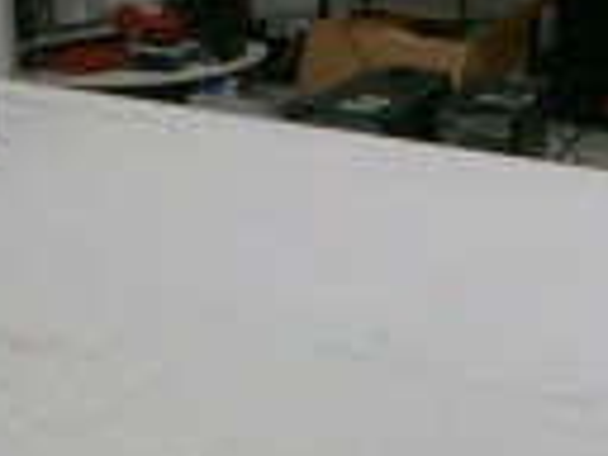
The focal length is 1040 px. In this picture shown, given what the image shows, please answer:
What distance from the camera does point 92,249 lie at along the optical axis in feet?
1.174

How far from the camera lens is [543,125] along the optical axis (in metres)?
1.907

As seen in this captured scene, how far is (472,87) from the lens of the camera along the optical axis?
1.950 m

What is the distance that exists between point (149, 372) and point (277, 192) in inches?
5.96

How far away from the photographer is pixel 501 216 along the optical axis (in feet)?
1.280

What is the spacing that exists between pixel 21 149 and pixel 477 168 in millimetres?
204

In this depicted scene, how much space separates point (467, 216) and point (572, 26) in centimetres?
254.2

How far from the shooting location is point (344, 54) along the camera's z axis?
2.800 meters

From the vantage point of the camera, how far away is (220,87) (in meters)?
3.075

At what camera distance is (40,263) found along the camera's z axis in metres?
0.346

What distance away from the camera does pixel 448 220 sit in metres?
0.386

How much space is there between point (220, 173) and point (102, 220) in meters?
0.070

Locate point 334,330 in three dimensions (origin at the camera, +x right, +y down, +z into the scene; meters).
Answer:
(0.009, 0.029, 0.302)

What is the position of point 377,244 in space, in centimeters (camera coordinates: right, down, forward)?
(2.6, 0.5, 36.5)

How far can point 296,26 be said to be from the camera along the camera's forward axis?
340.8cm

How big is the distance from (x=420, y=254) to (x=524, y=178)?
0.100 m

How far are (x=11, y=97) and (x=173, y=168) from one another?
15.9 centimetres

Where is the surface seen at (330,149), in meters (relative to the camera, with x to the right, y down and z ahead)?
(0.012, -0.037, 0.474)
